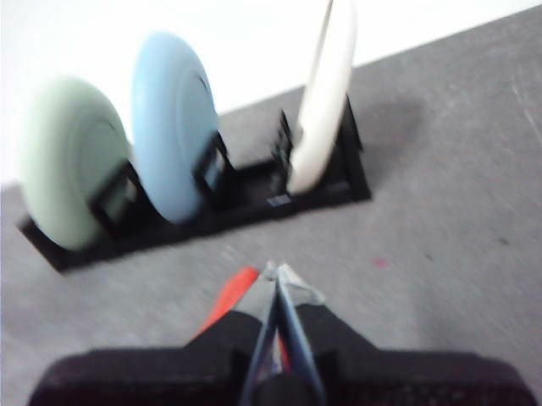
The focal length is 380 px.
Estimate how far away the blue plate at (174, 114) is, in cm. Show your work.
Real size ≈ 18.0 cm
Opposite edges: (174, 36), (174, 222)
Size in the image = 222 - 36 = 186 px
Distance from the camera = focal length · real size / size in the image = 380 · 18.0 / 186 = 36.8 cm
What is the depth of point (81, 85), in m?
0.409
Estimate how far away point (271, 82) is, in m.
0.749
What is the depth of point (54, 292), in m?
0.460
